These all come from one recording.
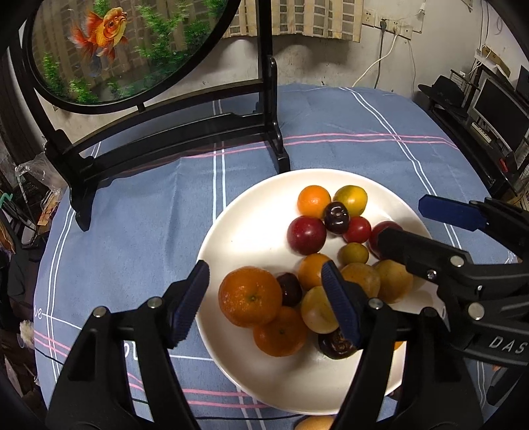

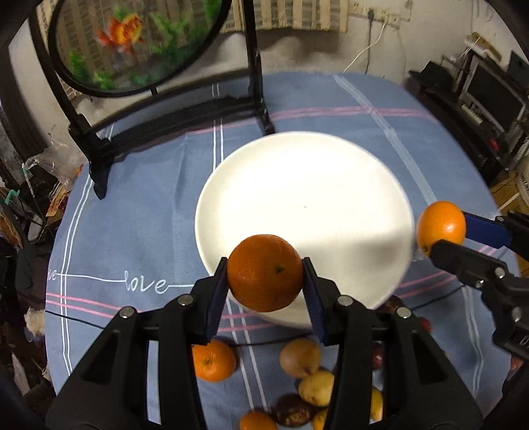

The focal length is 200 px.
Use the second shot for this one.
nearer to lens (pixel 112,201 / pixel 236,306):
pixel 236,306
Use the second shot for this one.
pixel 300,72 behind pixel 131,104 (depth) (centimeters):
18
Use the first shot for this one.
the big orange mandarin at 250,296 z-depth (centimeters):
12
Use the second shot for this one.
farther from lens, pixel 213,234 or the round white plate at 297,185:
round white plate at 297,185
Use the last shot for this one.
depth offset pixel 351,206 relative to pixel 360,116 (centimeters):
-9
